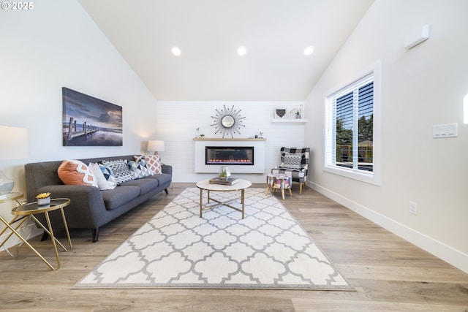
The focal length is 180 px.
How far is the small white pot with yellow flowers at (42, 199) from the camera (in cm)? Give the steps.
Endpoints: (36, 197), (50, 197)
Real size ≈ 12.4 cm
Size in pixels = 50 - 36 = 14 px
Distance = focal length * real size / size in pixels = 180 * 12.4 / 14 = 159.4 cm
